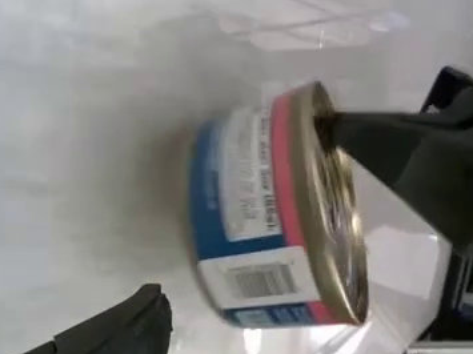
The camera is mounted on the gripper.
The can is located 0.04 metres from the end effector's fingertips.
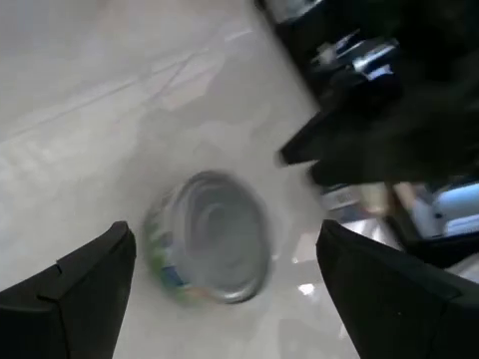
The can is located 0.08 metres from the end effector's fingertips.
